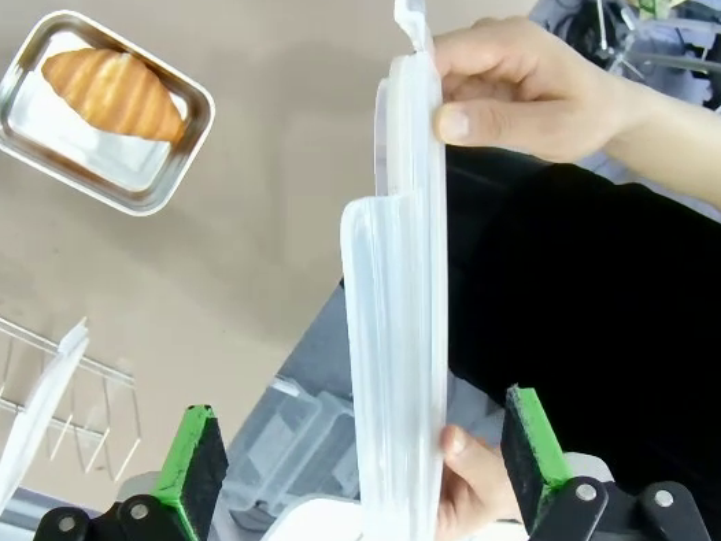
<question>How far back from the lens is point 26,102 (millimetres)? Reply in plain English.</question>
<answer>The distance between the lens and point 26,102 is 362 mm.</answer>
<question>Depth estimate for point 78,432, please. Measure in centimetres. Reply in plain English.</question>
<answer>Point 78,432 has a depth from the camera of 49.0 cm.</answer>
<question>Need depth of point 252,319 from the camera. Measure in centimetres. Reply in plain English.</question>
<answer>The z-distance from the camera to point 252,319 is 56.5 cm.</answer>
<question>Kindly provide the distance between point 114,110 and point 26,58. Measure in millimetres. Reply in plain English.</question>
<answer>A straight line from point 114,110 to point 26,58 would be 107 mm long.</answer>
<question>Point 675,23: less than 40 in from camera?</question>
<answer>Nope.</answer>
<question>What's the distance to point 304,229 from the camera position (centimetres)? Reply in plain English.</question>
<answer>The estimated depth of point 304,229 from the camera is 55.9 cm.</answer>
